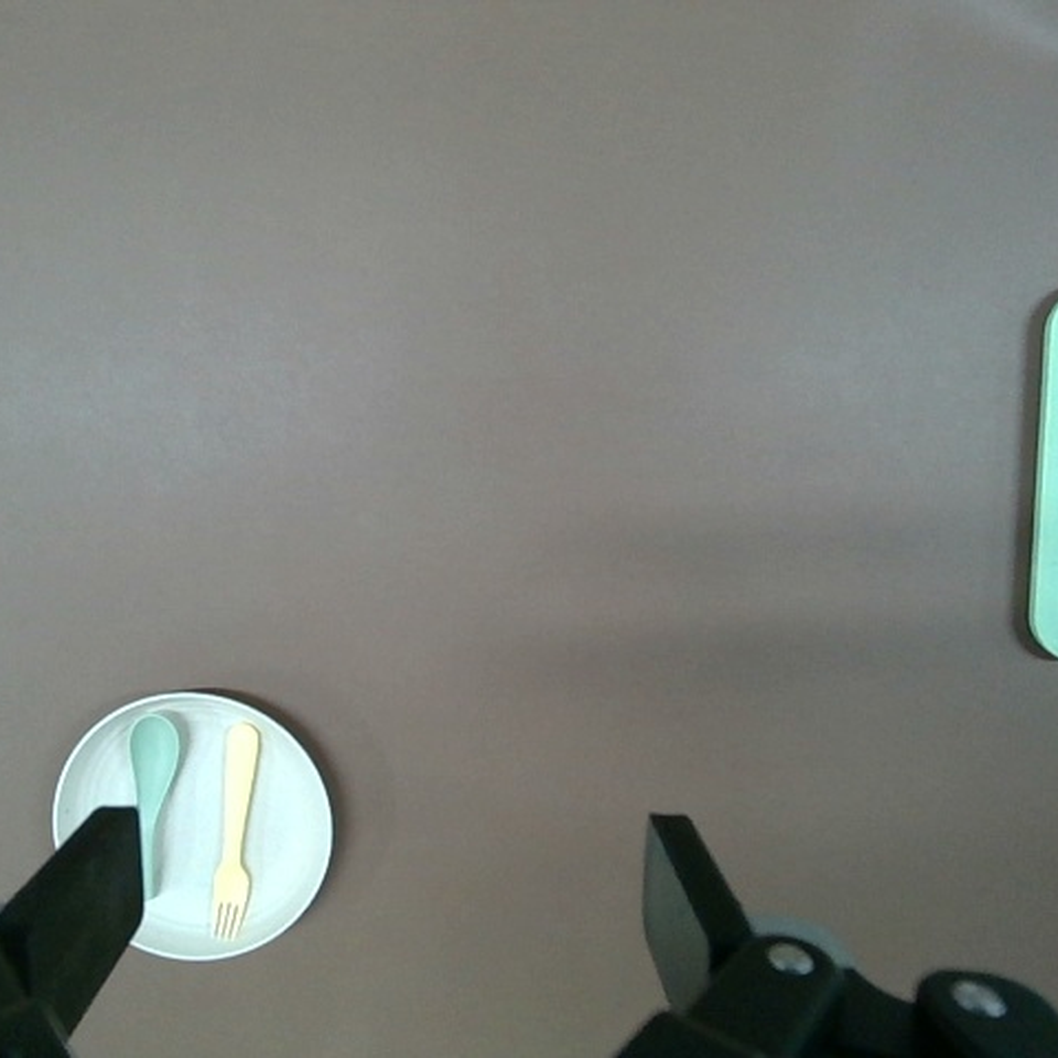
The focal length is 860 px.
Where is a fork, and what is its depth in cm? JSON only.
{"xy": [239, 770], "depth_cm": 61.2}
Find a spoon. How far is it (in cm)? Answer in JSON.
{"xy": [150, 737], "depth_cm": 61.1}
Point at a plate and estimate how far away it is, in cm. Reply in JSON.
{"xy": [289, 825], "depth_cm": 62.0}
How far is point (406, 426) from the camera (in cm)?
60.0
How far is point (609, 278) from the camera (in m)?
0.590
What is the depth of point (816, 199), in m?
0.585
